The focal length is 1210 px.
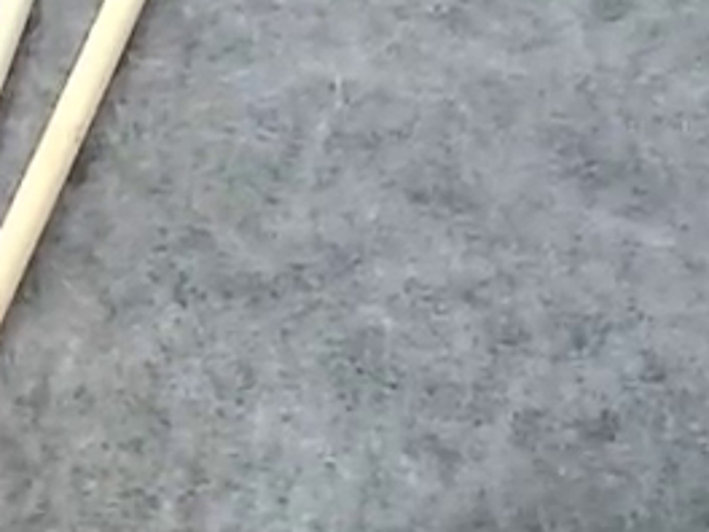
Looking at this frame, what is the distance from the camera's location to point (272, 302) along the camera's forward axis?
7.20 inches

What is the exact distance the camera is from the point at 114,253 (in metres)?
0.190

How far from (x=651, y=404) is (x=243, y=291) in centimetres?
6.3

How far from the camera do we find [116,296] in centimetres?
18.6

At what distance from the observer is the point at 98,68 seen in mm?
199

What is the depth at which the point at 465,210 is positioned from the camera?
186 millimetres

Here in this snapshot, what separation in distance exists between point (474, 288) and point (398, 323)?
1.2cm

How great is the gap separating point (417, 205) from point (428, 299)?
1.6 cm

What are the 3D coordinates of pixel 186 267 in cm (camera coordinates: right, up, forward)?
(-2.5, 0.0, 18.7)

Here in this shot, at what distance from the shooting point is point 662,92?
7.49 inches

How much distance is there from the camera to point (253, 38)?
0.204 metres

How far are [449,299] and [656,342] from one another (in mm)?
31

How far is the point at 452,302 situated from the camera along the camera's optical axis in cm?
18.0

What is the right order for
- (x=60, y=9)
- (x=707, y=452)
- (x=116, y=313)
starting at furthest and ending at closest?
(x=60, y=9), (x=116, y=313), (x=707, y=452)

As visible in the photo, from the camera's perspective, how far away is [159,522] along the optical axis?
170mm

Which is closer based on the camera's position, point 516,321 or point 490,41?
point 516,321

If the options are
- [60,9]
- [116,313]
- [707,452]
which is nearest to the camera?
[707,452]

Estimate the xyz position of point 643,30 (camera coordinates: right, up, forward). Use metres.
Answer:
(0.046, 0.037, 0.196)

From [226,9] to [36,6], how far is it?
0.105ft

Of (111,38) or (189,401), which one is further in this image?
(111,38)

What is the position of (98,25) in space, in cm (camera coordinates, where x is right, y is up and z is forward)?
(-4.1, 3.8, 20.3)

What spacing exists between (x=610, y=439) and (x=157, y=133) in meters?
0.086

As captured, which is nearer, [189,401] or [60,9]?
[189,401]
